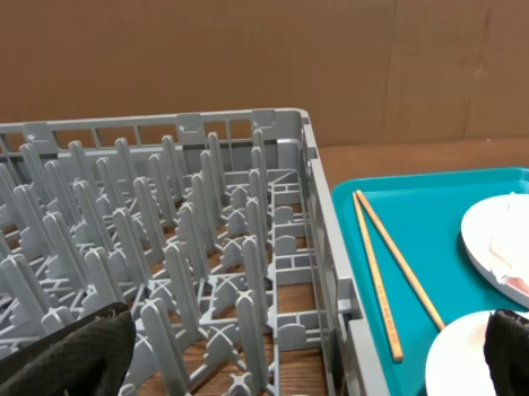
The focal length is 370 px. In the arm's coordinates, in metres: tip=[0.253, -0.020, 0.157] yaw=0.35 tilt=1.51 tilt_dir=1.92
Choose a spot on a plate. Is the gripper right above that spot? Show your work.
Plate: pixel (477, 229)
Spot straight below the gripper: below the picture
Gap right in the picture ≈ 0.168 m
Gap up in the picture ≈ 0.241 m
Picture right, in the arm's axes = (cos(yaw), sin(yaw)) = (cos(0.35), sin(0.35)) = (0.939, 0.343)
Picture up, in the arm's axes = (-sin(yaw), cos(yaw)) = (-0.343, 0.939)
Move = gap right * picture right + gap up * picture up = 0.168 * (0.939, 0.343) + 0.241 * (-0.343, 0.939) = (0.075, 0.284) m
Target = tip + move = (0.253, -0.020) + (0.075, 0.284) = (0.328, 0.264) m
Distance to move = sqrt(0.075^2 + 0.284^2) = 0.294 m
Lined up (within 0.02 m)? 0.294 >= 0.02, so no
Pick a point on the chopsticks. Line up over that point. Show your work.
Chopsticks: pixel (376, 272)
Spot straight below the gripper: below the picture
Gap right in the picture ≈ 0.059 m
Gap up in the picture ≈ 0.193 m
Picture right, in the arm's axes = (cos(yaw), sin(yaw)) = (cos(0.35), sin(0.35)) = (0.939, 0.343)
Picture up, in the arm's axes = (-sin(yaw), cos(yaw)) = (-0.343, 0.939)
Move = gap right * picture right + gap up * picture up = 0.059 * (0.939, 0.343) + 0.193 * (-0.343, 0.939) = (-0.011, 0.201) m
Target = tip + move = (0.253, -0.020) + (-0.011, 0.201) = (0.242, 0.181) m
Distance to move = sqrt((-0.011)^2 + 0.201^2) = 0.201 m
Lined up before moving (within 0.02 m)? 0.201 >= 0.02, so no
